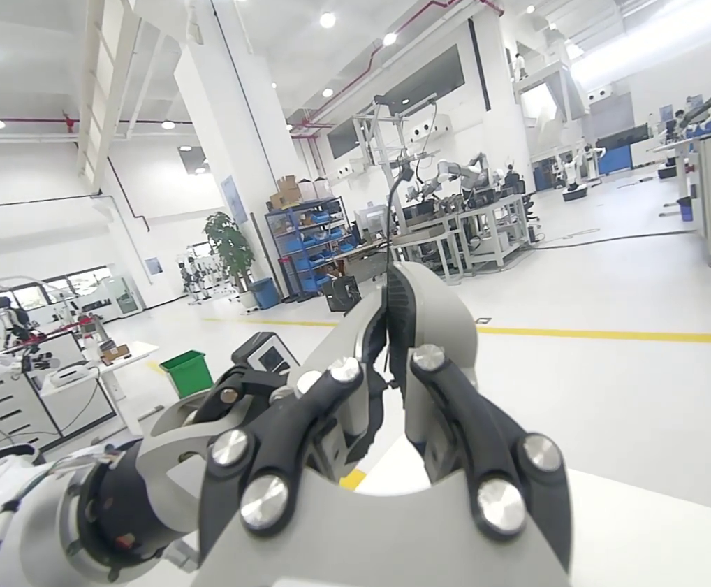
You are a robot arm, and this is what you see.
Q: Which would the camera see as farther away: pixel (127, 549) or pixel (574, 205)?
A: Pixel (574, 205)
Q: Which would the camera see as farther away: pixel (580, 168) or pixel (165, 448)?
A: Pixel (580, 168)
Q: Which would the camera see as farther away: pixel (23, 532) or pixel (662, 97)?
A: Pixel (662, 97)
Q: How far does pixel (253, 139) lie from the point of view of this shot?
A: 4.63 metres
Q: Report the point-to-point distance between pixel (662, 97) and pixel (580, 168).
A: 1.60 metres
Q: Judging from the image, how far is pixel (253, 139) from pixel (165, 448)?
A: 5.23 metres
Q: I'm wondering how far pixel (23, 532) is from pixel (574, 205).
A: 7.13 metres
